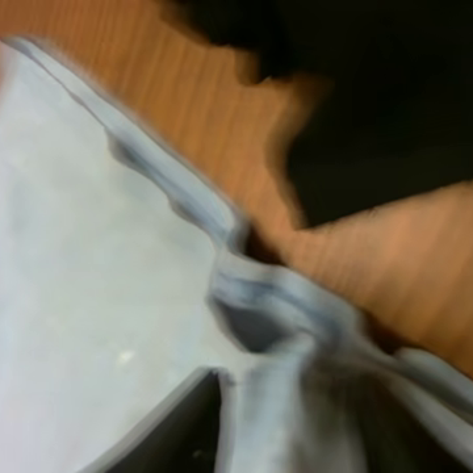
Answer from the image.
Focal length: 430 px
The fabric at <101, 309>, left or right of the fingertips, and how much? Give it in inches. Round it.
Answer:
left: 3 in
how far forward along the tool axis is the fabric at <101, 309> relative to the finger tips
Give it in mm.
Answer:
79 mm
